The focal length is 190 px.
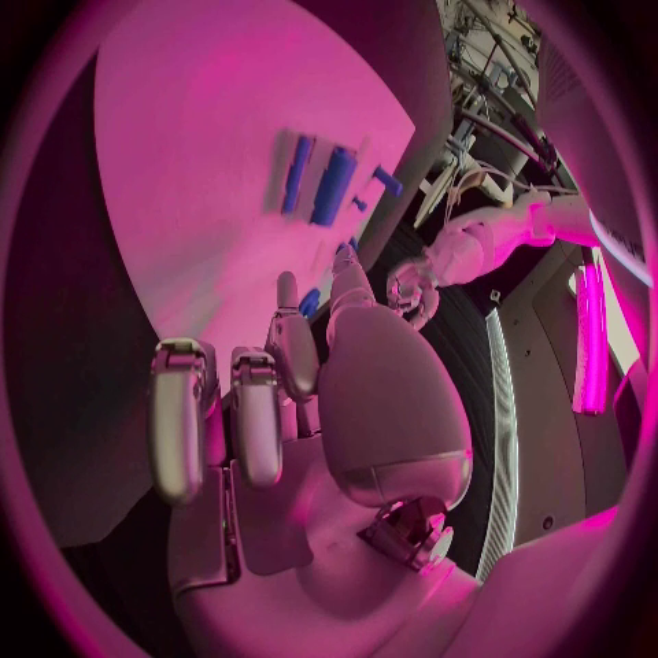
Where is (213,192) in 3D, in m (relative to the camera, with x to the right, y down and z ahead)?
(-0.069, -0.066, 0.090)

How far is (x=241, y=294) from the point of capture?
18.2 cm

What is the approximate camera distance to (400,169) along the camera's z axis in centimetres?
31.3

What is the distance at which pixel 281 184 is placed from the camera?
0.131m

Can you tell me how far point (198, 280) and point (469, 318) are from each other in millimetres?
2630

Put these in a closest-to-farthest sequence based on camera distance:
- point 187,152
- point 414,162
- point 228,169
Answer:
point 187,152 < point 228,169 < point 414,162

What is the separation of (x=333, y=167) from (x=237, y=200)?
78 millimetres

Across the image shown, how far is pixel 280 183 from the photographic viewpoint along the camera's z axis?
0.129 meters

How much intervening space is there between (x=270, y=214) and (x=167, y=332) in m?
0.118

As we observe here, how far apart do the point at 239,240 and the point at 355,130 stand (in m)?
0.144

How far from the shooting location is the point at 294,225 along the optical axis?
182 mm

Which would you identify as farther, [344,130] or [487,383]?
[487,383]

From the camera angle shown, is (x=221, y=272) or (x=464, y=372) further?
(x=464, y=372)

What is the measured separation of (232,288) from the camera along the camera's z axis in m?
0.165

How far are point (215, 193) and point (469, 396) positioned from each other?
1900mm

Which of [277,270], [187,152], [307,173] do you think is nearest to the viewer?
[187,152]

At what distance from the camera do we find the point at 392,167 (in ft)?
0.880

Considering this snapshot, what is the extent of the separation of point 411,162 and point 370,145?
24.6 centimetres

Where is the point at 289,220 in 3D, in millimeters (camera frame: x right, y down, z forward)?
(-35, -85, 171)

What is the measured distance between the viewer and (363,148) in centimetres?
17.4

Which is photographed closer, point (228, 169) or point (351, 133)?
point (228, 169)

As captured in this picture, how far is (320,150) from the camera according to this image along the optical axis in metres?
0.117

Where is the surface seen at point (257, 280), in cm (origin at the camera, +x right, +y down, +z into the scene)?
(-7.4, -4.1, 19.1)
